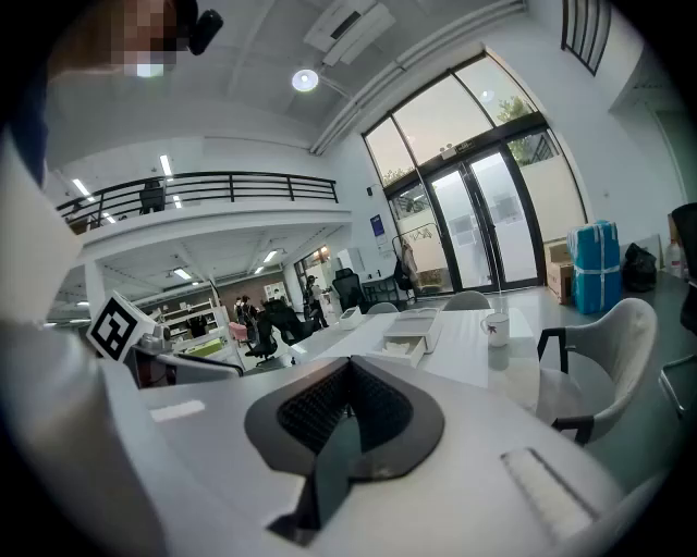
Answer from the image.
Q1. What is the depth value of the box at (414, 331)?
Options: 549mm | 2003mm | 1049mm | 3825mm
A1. 549mm

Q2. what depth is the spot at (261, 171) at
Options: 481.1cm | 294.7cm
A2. 294.7cm

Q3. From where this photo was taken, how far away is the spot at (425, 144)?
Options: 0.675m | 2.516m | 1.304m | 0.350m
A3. 2.516m

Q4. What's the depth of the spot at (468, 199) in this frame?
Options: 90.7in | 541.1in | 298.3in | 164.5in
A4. 90.7in

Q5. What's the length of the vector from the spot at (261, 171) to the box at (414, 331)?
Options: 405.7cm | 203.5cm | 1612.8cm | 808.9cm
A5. 405.7cm

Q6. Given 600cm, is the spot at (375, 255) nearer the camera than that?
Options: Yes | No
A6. Yes

